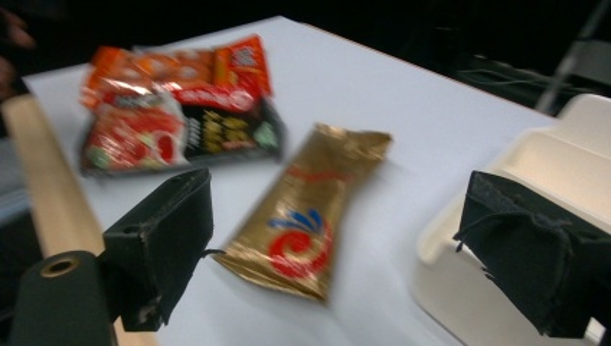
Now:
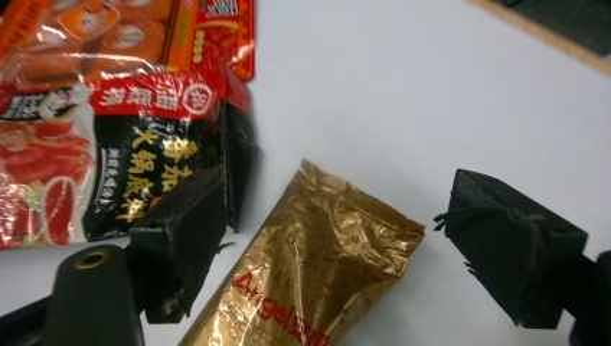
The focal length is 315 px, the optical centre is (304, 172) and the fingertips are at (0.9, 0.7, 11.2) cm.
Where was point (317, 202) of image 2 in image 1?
[329, 141]
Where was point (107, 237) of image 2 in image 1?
[200, 158]
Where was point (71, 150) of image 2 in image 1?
[167, 119]
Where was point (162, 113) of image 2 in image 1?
[220, 105]
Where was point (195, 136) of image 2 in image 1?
[242, 118]
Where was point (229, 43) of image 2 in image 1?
[252, 78]
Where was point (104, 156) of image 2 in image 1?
[189, 122]
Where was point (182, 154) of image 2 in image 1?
[236, 126]
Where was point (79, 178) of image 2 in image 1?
[175, 132]
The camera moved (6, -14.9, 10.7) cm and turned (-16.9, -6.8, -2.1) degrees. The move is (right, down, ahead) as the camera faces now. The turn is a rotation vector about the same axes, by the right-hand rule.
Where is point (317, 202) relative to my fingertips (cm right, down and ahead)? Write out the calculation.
Match in image 1: (329, 141)
Lens distortion: small
Without the rotation = (329, 141) rotated by (16.9, 6.8, 2.1) degrees = (374, 42)
Parallax in y = 42 - 202 = -160 px
Pixels from centre = 42 - 172 = -130 px
Depth = (focal length * move down - pixels from centre * move ahead) / parallax = (315 * (-14.9) - (-130) * 10.7) / (-160) = (-4693.5 - (-1391)) / (-160) = -3302.5 / (-160) = 20.6 cm
Right of the camera = (x - centre x) * depth / focal length = (317 - 304) * 20.6 / 315 = 0.9 cm
Down from the camera = (y - centre y) * depth / focal length = (202 - 172) * 20.6 / 315 = 2.0 cm
Offset = (right, down, depth) - fingertips = (0.9, 2.0, 20.6) - (0.9, 0.7, 11.2) = (0.0, 1.3, 9.4) cm
Between the fingers? no
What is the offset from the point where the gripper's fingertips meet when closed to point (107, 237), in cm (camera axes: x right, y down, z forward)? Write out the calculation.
Match in image 1: (200, 158)
Lens distortion: small
Without the rotation = (200, 158) rotated by (16.9, 6.8, 2.1) degrees = (238, 59)
Parallax in y = 59 - 237 = -178 px
Pixels from centre = 59 - 172 = -113 px
Depth = (focal length * move down - pixels from centre * move ahead) / parallax = (315 * (-14.9) - (-113) * 10.7) / (-178) = (-4693.5 - (-1209.1)) / (-178) = -3484.4 / (-178) = 19.6 cm
Right of the camera ≈ -12.4 cm
Down from the camera ≈ 4.1 cm
Offset = (right, down, depth) - fingertips = (-12.4, 4.1, 19.6) - (0.9, 0.7, 11.2) = (-13.3, 3.4, 8.4) cm
Between the fingers? no
